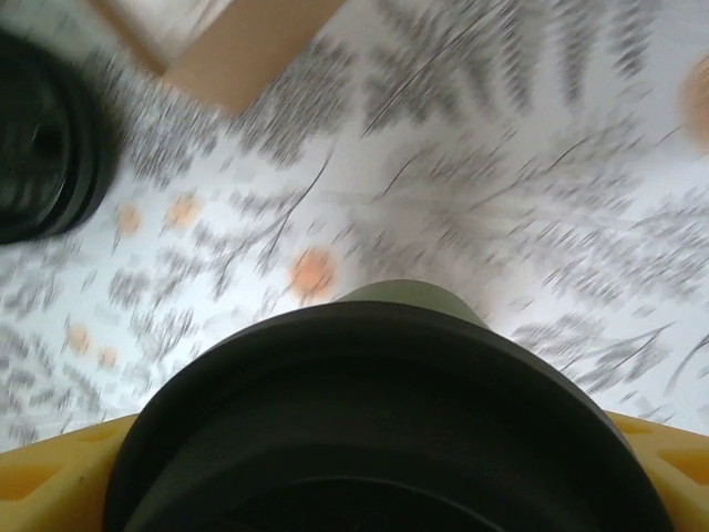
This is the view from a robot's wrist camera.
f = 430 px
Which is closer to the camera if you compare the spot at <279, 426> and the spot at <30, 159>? The spot at <279, 426>.
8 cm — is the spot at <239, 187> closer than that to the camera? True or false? False.
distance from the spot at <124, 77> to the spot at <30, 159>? 5.4 cm.
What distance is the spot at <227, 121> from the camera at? 18.8 cm.
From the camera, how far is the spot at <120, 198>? 20.2 cm.
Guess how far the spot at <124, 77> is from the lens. 19.3 cm.
